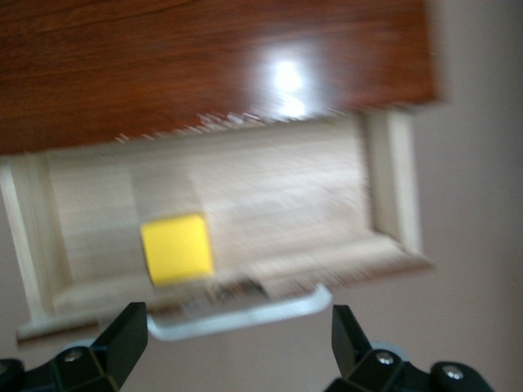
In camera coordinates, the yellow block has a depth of 26.2 centimeters.
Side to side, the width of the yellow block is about 5.3 centimeters.
